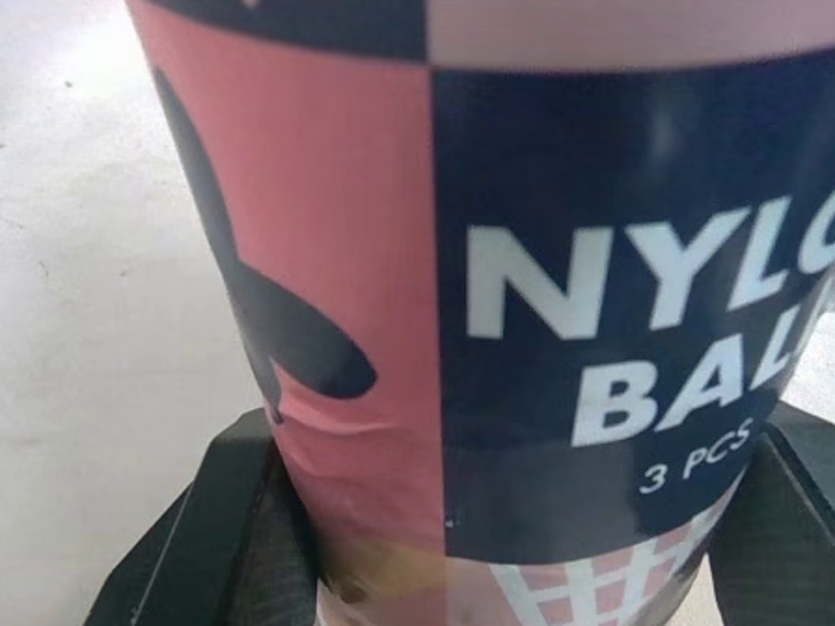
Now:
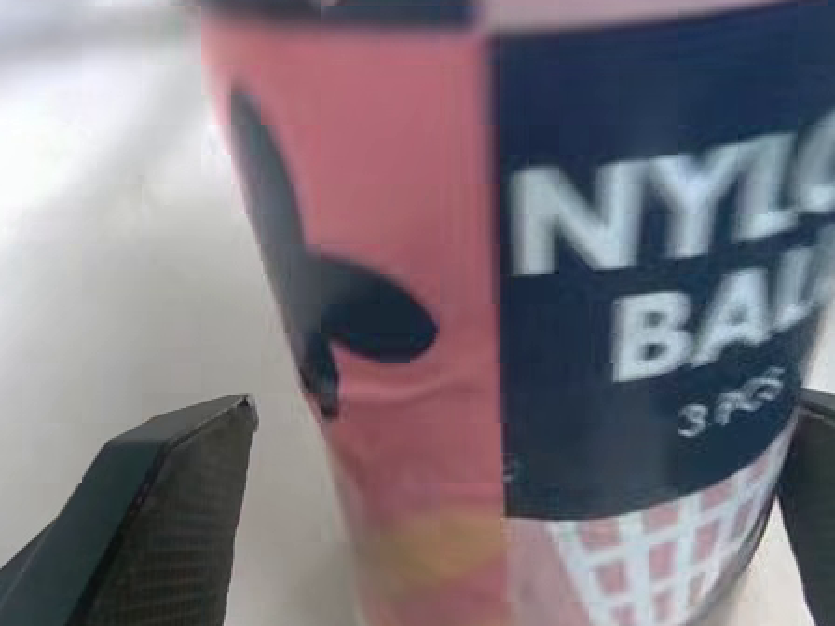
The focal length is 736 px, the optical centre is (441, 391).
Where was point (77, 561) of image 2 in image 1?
on the gripper
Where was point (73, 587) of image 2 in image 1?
on the gripper
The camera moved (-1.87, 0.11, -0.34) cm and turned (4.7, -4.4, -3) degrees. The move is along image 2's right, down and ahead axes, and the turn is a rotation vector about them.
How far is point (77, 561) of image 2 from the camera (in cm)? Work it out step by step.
In image 1: it moves with the camera, so can't triangulate
Depth by eye ≈ 6.1 cm
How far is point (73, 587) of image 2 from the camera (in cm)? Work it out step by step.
In image 1: it moves with the camera, so can't triangulate
Depth by eye ≈ 5.9 cm
